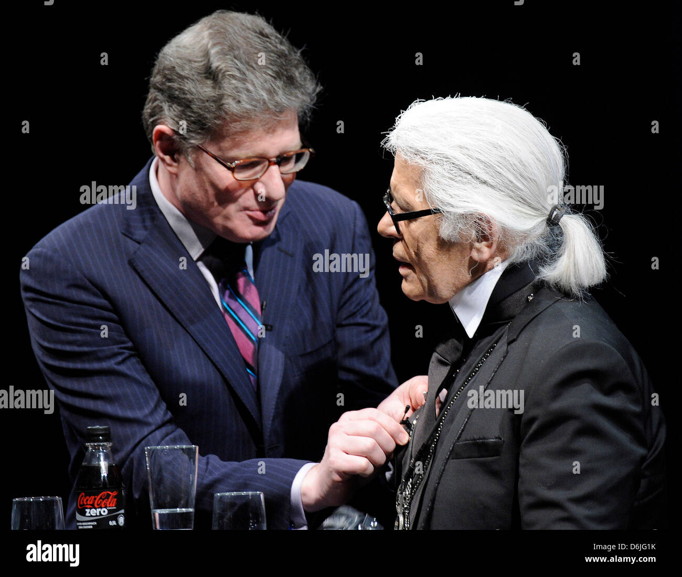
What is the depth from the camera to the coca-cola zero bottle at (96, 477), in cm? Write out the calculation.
Edges: (98, 425), (100, 529)
True span across the line of sight ≈ 28.2 cm
Span in the image = √((100 − 98)² + (529 − 425)²) = 104 px
Focal length ≈ 780 px
Depth = focal length × true span / span in the image = 780 × 28.2 / 104 = 211.5 cm
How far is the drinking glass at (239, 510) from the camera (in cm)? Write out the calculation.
Edges: (212, 510), (265, 510)
True span across the line of sight ≈ 13.6 cm
Span in the image = 265 − 212 = 53 px
Depth = focal length × true span / span in the image = 780 × 13.6 / 53 = 200.2 cm
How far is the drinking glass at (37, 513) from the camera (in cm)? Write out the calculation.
Edges: (11, 513), (63, 513)
True span across the line of sight ≈ 13.8 cm
Span in the image = 63 − 11 = 52 px
Depth = focal length × true span / span in the image = 780 × 13.8 / 52 = 207.0 cm
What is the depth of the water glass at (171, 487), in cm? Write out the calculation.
Edges: (171, 445), (171, 529)
True span across the line of sight ≈ 23.3 cm
Span in the image = 529 − 445 = 84 px
Depth = focal length × true span / span in the image = 780 × 23.3 / 84 = 216.4 cm
